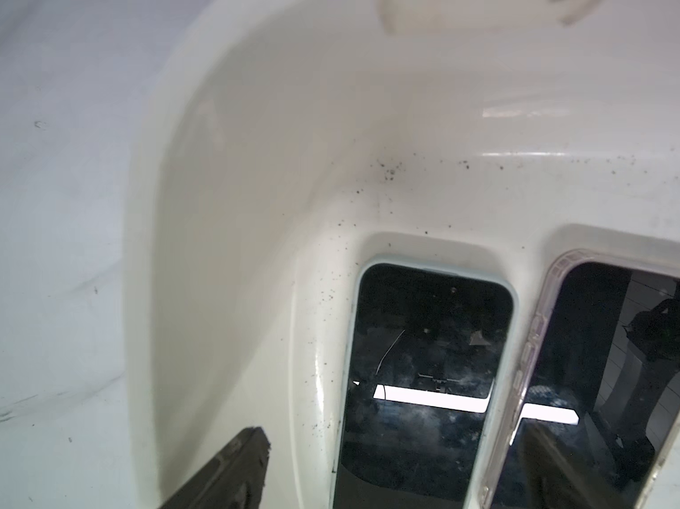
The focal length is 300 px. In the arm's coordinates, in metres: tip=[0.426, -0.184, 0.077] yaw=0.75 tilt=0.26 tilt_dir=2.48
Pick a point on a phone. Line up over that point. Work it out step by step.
Phone: at (433, 314)
Where the gripper would land: (385, 351)
Offset right in the picture: about 0.023 m
Offset up in the picture: about 0.018 m
Picture right, in the arm's axes = (cos(yaw), sin(yaw)) = (cos(0.75), sin(0.75)) = (0.732, 0.682)
Picture up, in the arm's axes = (-sin(yaw), cos(yaw)) = (-0.682, 0.732)
Move = offset right * picture right + offset up * picture up = 0.023 * (0.732, 0.682) + 0.018 * (-0.682, 0.732) = (0.005, 0.029) m
Target = tip + move = (0.426, -0.184) + (0.005, 0.029) = (0.431, -0.155) m
Length of the move = sqrt(0.005^2 + 0.029^2) = 0.029 m
Lined up before moving (within 0.02 m)? 0.029 >= 0.02, so no
